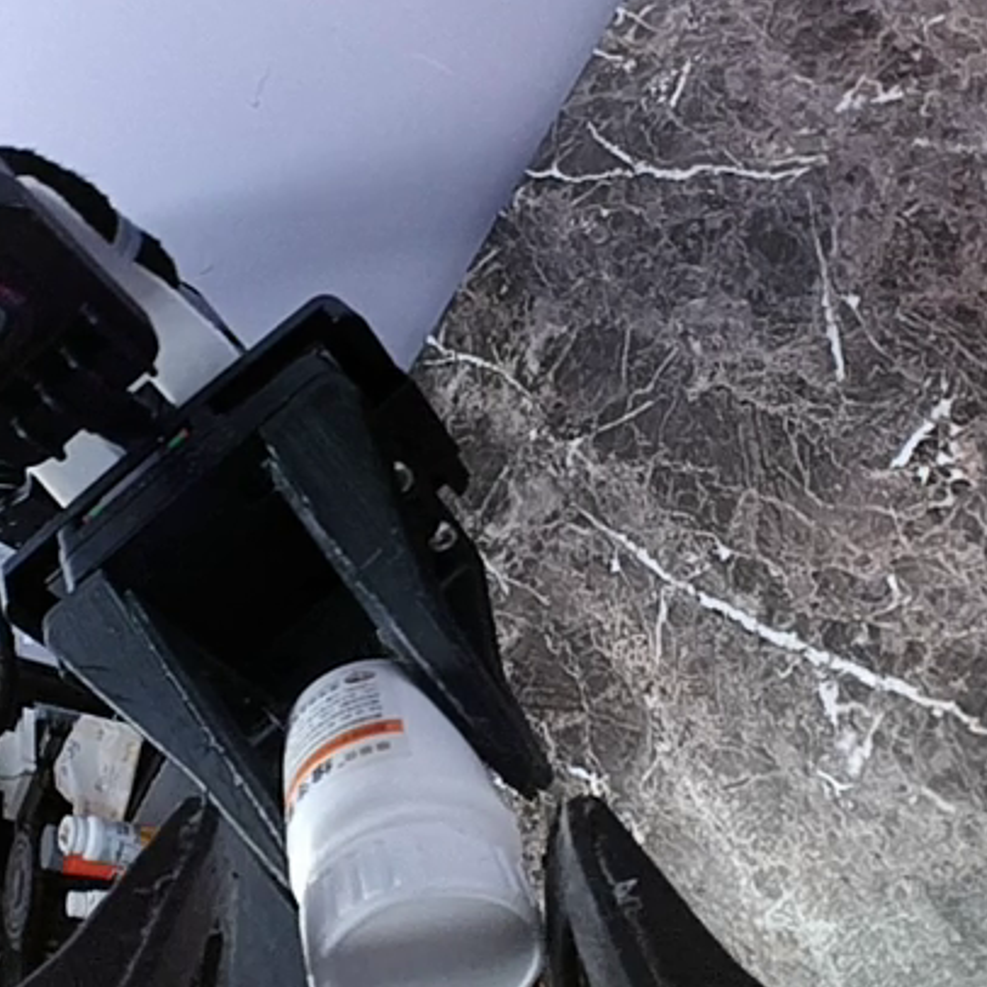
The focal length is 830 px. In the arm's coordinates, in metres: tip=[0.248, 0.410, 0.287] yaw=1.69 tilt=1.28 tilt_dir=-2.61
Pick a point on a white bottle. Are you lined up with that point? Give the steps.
White bottle: at (404, 839)
Where the gripper would land if it went straight down: (393, 838)
Offset right in the image ≈ 0.003 m
Offset up in the image ≈ -0.001 m
Image right, in the arm's axes = (cos(yaw), sin(yaw)) = (cos(1.69), sin(1.69)) = (-0.119, 0.993)
Image up, in the arm's axes = (-sin(yaw), cos(yaw)) = (-0.993, -0.119)
Move = offset right * image right + offset up * image up = 0.003 * (-0.119, 0.993) + (-0.001) * (-0.993, -0.119) = (0.001, 0.003) m
Goal = tip + move = (0.248, 0.410) + (0.001, 0.003) = (0.249, 0.413) m
Distance to move = sqrt(0.001^2 + 0.003^2) = 0.003 m
Lined up (within 0.02 m)? 0.003 < 0.02, so yes
